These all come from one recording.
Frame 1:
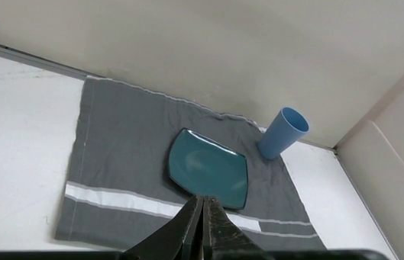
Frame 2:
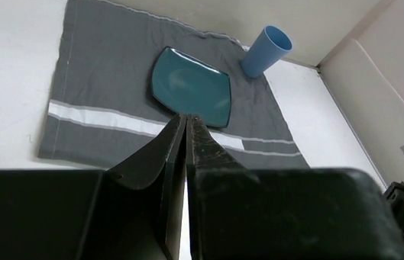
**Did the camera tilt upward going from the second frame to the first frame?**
yes

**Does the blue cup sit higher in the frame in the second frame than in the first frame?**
yes

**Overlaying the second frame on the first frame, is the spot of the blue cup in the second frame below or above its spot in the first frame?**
above

